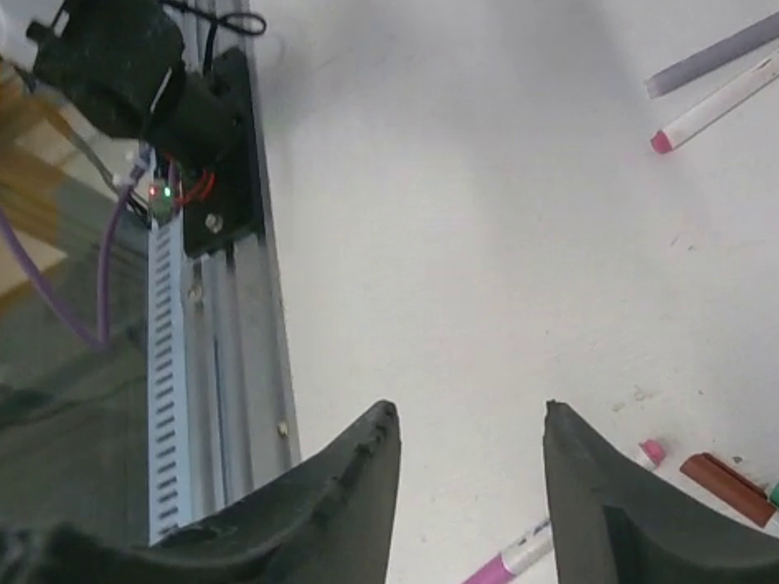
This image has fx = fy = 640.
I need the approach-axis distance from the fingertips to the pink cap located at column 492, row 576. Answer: 2.9 cm
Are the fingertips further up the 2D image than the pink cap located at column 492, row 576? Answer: yes
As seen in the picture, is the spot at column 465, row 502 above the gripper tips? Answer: no
